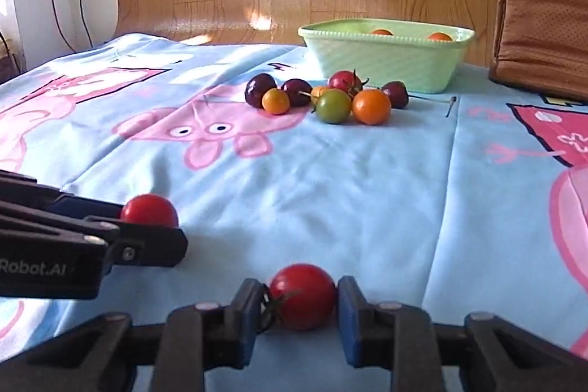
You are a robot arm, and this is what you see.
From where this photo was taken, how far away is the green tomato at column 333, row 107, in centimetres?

31.4cm

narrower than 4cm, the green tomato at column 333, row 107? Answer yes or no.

yes

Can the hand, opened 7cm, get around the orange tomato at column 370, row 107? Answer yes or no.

yes

